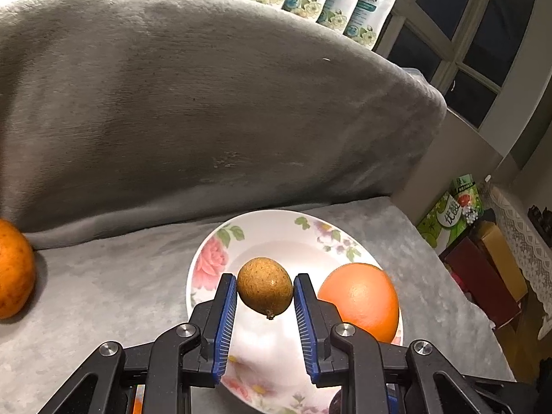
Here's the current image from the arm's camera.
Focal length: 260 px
Operator: Measured against the grey blanket roll, does the flowered white plate at column 270, row 234 sit left or right in the frame?
Robot: right
Operator: If the grey blanket roll at column 169, row 103 had to go to where the small brown speckled fruit at column 265, row 286 is, what would the move be in the camera's left/right, up/down and forward/back directions? Give it in metres. A rough figure will do.
Robot: right by 0.06, down by 0.10, back by 0.03
Operator: For a robot that picked up the flowered white plate at column 270, row 234, which way would it carry it to reach the large orange at column 360, row 302, left or right in the frame?
Robot: right
Operator: versus the small brown speckled fruit at column 265, row 286, is the flowered white plate at column 270, row 234 farther or closer in camera depth?
Robot: farther
Operator: Which way does the large orange at column 360, row 302 need to move relative to the camera to reach the flowered white plate at column 270, row 234, farther or closer?
Robot: farther
Operator: Vertically in the image, from the flowered white plate at column 270, row 234 to the grey blanket roll: up or down?
Robot: up
Operator: Where is the large orange at column 360, row 302 vertically in the frame compared to the flowered white plate at column 270, row 234, up or down?
Robot: down
Operator: Estimate the width of the small brown speckled fruit at column 265, row 286: is it below 0.014 metres? Return a boolean.
Robot: False
